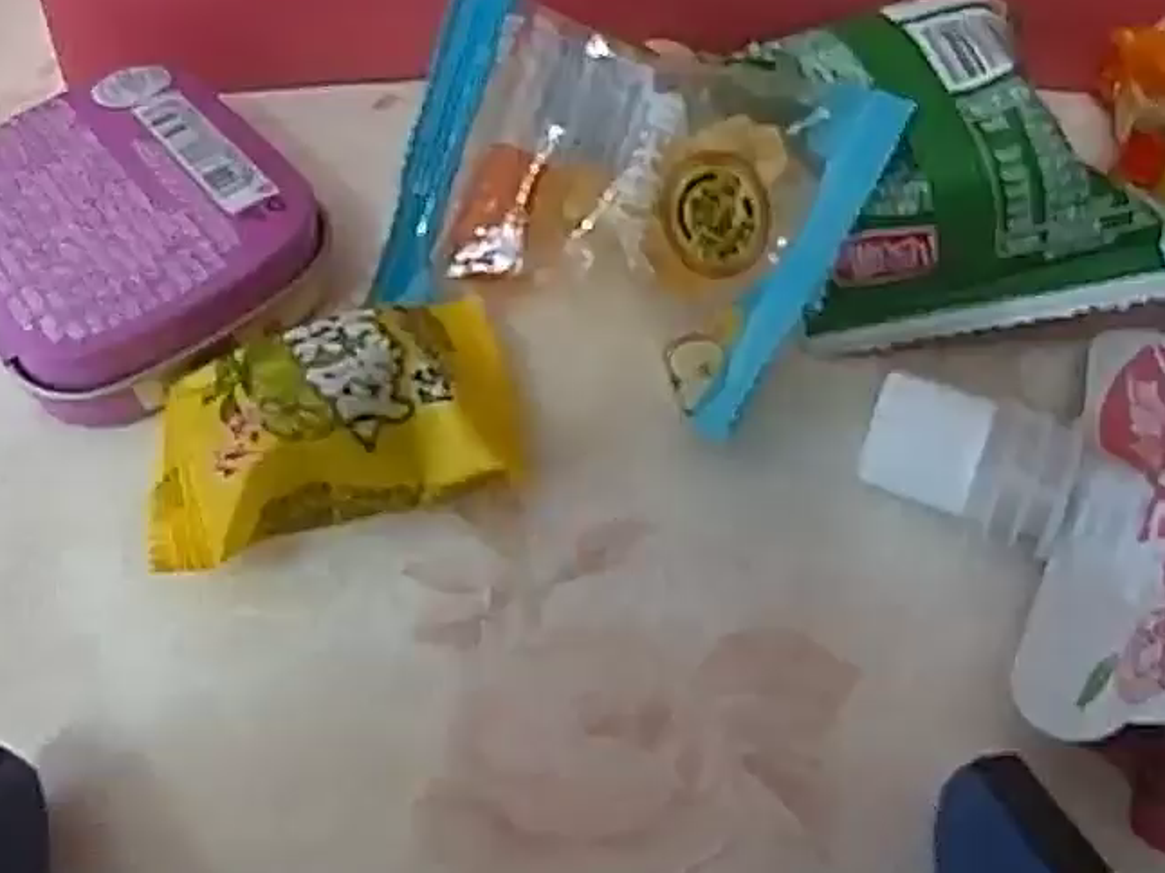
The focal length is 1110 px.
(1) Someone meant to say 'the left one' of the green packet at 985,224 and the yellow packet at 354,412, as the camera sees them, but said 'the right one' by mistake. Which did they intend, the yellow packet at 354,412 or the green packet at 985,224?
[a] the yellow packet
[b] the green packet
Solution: a
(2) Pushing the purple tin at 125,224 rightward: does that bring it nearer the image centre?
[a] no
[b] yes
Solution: b
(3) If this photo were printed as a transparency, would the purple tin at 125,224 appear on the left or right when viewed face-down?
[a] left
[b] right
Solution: b
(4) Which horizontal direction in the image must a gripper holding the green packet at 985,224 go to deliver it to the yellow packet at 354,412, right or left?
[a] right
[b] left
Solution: b
